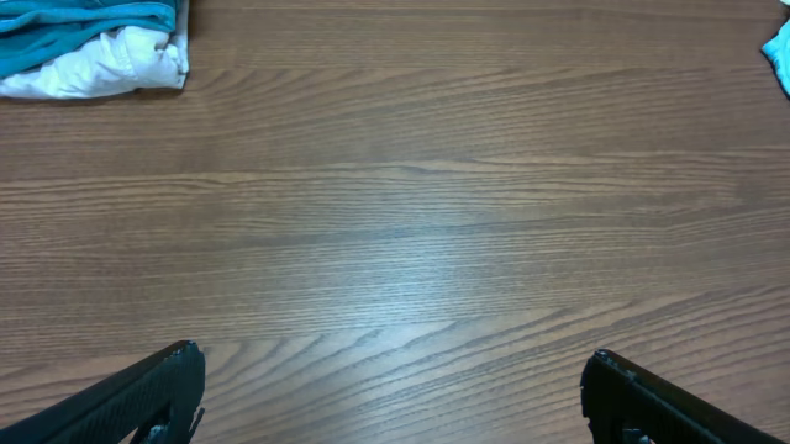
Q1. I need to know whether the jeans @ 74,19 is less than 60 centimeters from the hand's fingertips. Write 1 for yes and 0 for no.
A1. 1

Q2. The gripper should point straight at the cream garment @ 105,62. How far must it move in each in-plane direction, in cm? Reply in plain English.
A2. Correction is 26.3 centimeters left and 4.5 centimeters up.

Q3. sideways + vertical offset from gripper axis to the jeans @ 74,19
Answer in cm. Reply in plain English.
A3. It's 28.6 centimeters left and 8.0 centimeters up.

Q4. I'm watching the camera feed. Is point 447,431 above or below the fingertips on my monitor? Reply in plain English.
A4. Point 447,431 appears below the fingertips in the image.

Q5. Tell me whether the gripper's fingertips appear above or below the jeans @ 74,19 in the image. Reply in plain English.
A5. The gripper's fingertips appear below the jeans @ 74,19 in the image.

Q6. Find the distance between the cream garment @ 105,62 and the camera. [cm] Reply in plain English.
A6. About 35.8 centimeters from the camera.

